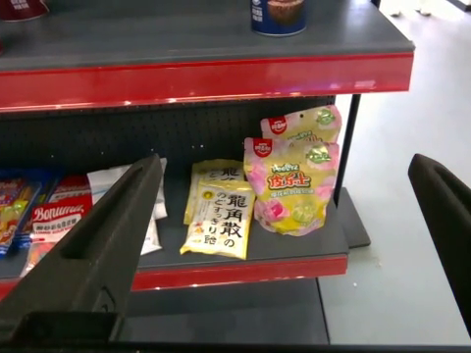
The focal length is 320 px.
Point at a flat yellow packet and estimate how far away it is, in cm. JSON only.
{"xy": [221, 210], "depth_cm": 68.3}
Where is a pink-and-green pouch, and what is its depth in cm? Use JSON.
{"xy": [294, 176], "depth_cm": 59.2}
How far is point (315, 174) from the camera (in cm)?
58.0
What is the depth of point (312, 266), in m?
0.64
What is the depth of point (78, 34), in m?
0.38
